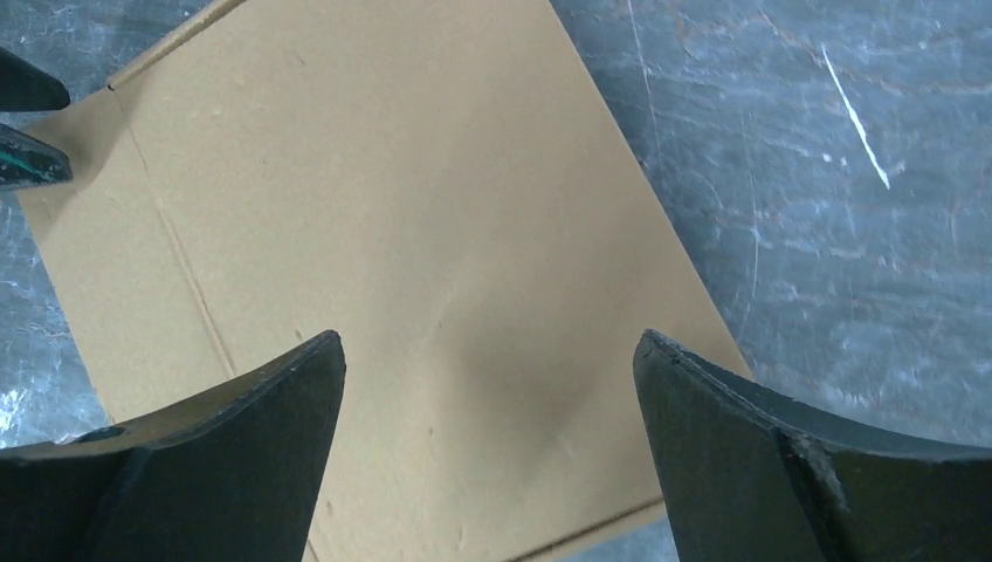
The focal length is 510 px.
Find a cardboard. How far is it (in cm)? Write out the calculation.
Position in the image: (359, 172)
Endpoints: (172, 402), (631, 154)
Size in the image = √((631 − 172)² + (402 − 154)²) = 522 px
Actual size ≈ 21.3 cm
Depth = focal length × actual size / size in the image = 510 × 21.3 / 522 = 20.8 cm
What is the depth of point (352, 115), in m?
0.202
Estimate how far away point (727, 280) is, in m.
0.231
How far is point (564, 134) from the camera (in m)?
0.185
